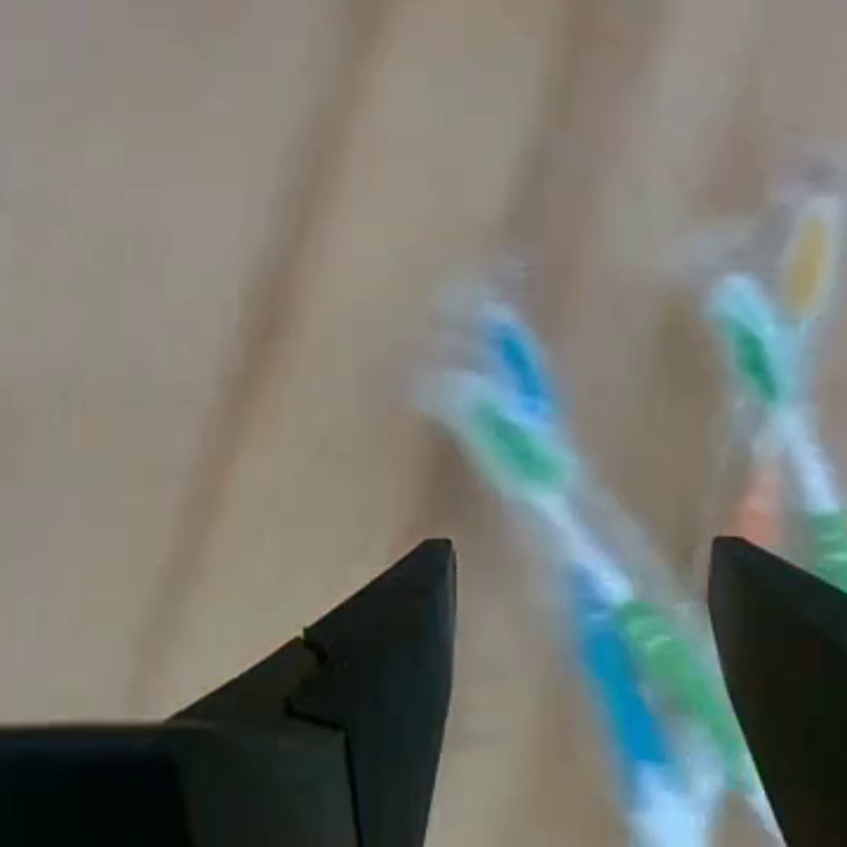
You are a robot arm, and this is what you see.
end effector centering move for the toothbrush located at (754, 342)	5.0cm right / 1.2cm up
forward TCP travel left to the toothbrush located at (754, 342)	8.8cm
